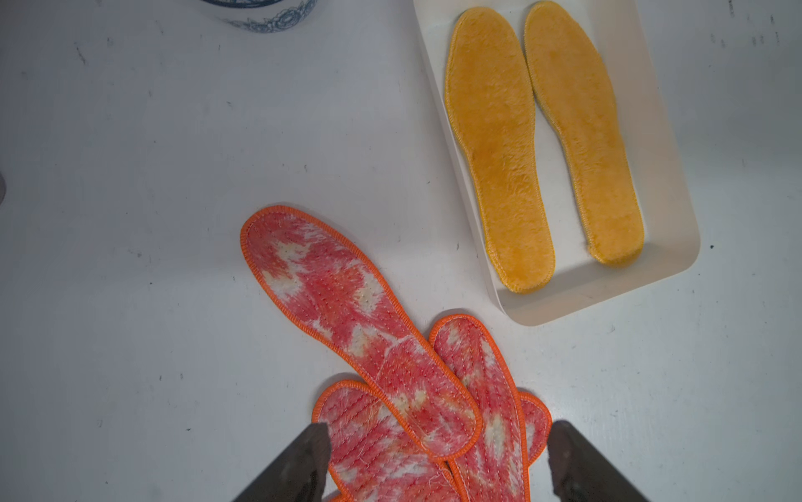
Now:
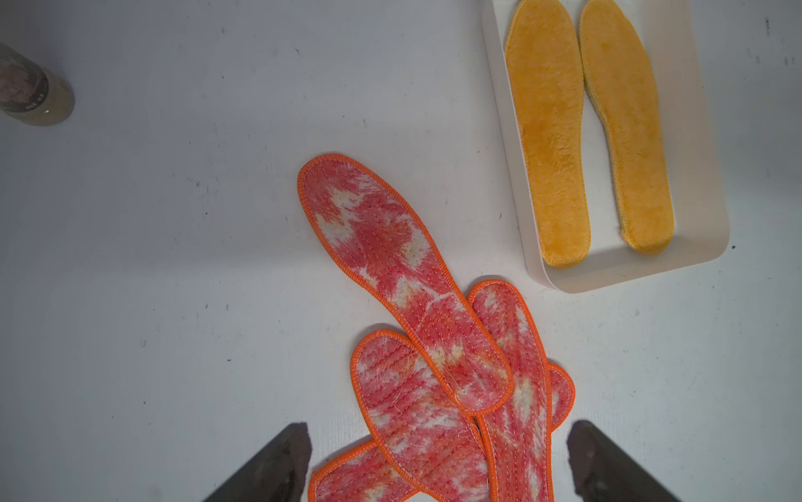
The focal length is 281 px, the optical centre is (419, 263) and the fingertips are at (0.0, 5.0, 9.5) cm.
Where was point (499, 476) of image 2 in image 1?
out of view
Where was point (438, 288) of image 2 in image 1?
[396, 332]
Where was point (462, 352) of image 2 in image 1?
[426, 396]
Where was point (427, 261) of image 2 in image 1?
[382, 305]
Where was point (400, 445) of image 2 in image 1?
[370, 498]
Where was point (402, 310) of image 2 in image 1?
[359, 359]
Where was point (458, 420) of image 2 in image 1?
[428, 466]
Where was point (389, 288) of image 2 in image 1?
[345, 339]
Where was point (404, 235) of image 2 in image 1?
[356, 281]
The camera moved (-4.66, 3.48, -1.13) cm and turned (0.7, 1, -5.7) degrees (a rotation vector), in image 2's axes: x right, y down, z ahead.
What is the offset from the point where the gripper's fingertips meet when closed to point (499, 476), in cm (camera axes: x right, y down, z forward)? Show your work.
In image 1: out of view, so can't triangulate
Depth by eye ≈ 25.3 cm
Right of the camera ≈ 7.1 cm
Down from the camera ≈ 17.9 cm
From the fingertips = (right, down, depth) - fingertips = (7.1, 17.9, 25.3) - (0.0, 5.0, 9.5) = (7.1, 12.9, 15.8) cm
If I closed now, would that point be between the fingertips? no
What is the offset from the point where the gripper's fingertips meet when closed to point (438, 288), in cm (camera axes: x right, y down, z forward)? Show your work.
In image 1: (396, 332)
Lens distortion: small
Without the rotation = (396, 332) rotated by (-0.7, -1, 5.7) degrees = (384, 333)
Parallax in x = 384 - 438 = -54 px
Pixels from centre = 384 - 419 = -35 px
Depth = (focal length × move right - pixels from centre × move ahead) / parallax = (281 × (-4.66) - (-35) × (-1.13)) / (-54) = (-1309.46 - 39.55) / (-54) = -1349.01 / (-54) = 25.0 cm
Right of the camera ≈ 1.7 cm
Down from the camera ≈ 2.0 cm
From the fingertips = (right, down, depth) - fingertips = (1.7, 2.0, 25.0) - (0.0, 5.0, 9.5) = (1.7, -3.0, 15.5) cm
If I closed now, would that point be between the fingertips? no
